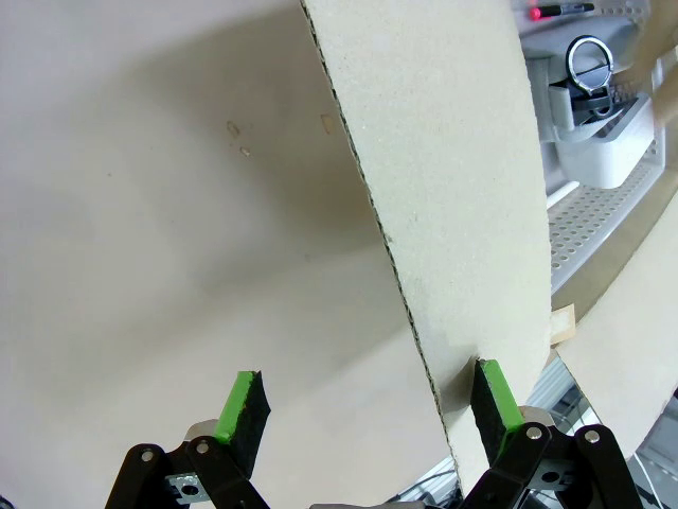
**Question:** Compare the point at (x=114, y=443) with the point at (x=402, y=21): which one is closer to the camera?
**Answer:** the point at (x=402, y=21)

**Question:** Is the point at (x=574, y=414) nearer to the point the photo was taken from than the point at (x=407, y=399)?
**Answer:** no

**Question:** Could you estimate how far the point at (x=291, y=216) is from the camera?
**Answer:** approximately 23.4 centimeters

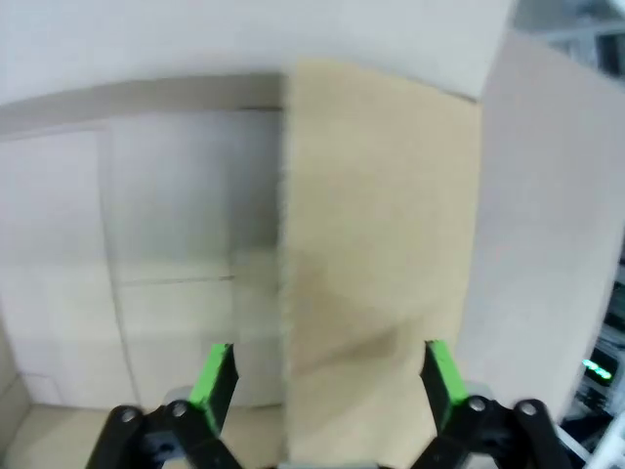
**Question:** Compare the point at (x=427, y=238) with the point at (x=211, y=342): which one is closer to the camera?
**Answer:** the point at (x=427, y=238)

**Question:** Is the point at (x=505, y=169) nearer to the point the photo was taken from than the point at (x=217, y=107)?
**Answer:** no

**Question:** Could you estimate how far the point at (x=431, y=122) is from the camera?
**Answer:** approximately 14.6 centimeters

